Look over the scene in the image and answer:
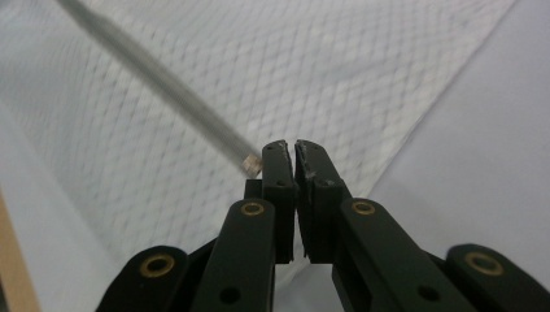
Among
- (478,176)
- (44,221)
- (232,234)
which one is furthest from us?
(44,221)

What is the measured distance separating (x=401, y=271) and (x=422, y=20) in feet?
0.525

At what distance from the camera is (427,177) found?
4.96 inches

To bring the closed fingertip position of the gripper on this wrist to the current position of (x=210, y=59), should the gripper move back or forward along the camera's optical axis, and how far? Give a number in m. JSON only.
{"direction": "forward", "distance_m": 0.062}

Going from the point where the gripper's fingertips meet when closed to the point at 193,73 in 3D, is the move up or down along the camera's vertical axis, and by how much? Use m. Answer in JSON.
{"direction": "up", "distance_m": 0.057}

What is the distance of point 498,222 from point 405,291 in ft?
0.312

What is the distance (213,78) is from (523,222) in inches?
6.46

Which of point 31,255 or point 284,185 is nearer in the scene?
point 284,185

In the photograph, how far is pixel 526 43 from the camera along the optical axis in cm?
14.0

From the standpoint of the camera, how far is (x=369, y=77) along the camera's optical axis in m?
0.154

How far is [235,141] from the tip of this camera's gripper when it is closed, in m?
0.051

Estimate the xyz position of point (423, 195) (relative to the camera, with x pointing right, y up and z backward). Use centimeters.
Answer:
(6.5, -1.8, -12.3)

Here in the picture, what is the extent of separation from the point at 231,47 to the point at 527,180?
0.539 ft

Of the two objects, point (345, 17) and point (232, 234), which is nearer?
point (232, 234)

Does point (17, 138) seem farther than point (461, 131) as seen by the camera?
Yes

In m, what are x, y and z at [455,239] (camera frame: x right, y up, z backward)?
(0.074, -0.034, -0.114)

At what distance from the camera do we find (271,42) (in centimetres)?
17.3

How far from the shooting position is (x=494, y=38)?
14.5cm

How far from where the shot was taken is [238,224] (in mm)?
65

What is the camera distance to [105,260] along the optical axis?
137mm

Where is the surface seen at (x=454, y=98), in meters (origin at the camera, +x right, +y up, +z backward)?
(0.089, 0.028, -0.139)

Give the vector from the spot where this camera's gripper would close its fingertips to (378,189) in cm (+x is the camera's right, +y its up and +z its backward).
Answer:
(3.9, -0.9, -1.8)

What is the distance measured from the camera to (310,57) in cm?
16.4

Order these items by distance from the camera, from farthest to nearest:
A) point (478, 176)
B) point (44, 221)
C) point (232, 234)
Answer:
point (44, 221)
point (478, 176)
point (232, 234)

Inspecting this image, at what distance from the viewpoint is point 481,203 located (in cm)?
11.7

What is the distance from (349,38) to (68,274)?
0.651 ft

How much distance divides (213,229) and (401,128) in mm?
102
